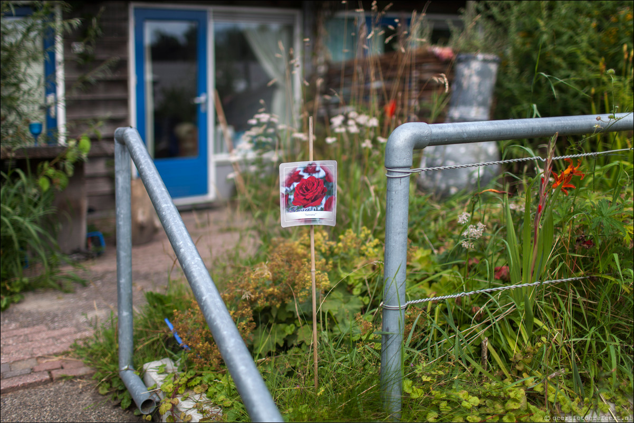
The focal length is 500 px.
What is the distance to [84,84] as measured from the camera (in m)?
4.86

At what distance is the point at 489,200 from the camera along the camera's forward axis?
2.53m

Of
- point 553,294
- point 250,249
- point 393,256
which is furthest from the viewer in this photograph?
point 250,249

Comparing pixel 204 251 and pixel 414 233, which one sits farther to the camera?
pixel 204 251

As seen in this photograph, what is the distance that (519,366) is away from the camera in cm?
174

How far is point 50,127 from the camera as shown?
4695 millimetres

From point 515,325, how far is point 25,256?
305 cm

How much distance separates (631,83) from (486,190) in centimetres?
193

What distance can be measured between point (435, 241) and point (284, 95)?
4513 mm

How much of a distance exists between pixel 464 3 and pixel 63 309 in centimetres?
727

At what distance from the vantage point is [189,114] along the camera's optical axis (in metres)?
5.88

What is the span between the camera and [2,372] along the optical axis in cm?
231

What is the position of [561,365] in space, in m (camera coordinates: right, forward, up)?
(0.87, 1.78, -0.55)

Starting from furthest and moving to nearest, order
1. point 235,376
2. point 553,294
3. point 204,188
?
point 204,188, point 553,294, point 235,376

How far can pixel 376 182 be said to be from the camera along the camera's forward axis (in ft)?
9.82

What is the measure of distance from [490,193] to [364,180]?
0.77 metres

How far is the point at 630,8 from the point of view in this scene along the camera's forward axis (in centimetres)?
365

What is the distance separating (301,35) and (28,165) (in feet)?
12.9

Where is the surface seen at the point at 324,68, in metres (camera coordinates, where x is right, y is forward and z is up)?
(0.10, 6.34, 1.82)

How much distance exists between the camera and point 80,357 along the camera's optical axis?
2434mm

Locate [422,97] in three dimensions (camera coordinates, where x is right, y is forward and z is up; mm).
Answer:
(1126, 5320, 1211)

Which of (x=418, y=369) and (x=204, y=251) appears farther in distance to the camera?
(x=204, y=251)

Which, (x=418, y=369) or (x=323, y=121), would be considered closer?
(x=418, y=369)
